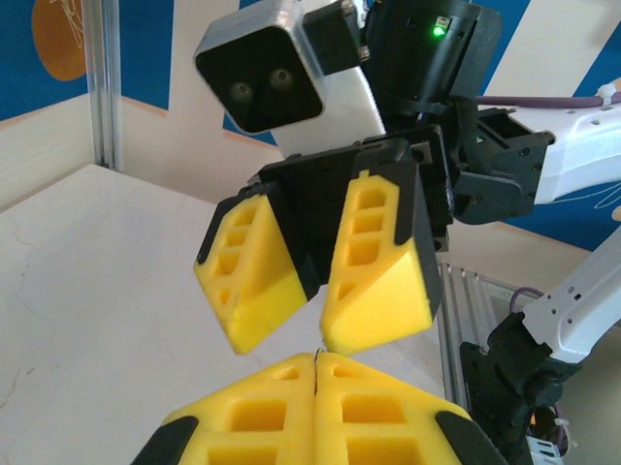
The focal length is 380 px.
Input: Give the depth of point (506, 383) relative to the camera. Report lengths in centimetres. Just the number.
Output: 45.9
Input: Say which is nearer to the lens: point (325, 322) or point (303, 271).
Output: point (325, 322)
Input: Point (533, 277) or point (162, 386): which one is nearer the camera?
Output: point (162, 386)
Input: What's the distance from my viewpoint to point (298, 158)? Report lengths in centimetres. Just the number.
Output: 17.5
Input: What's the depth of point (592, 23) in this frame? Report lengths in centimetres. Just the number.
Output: 52.9
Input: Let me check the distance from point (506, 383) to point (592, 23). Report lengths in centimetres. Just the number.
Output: 50.5
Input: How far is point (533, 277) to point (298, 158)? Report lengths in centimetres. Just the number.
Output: 74.0
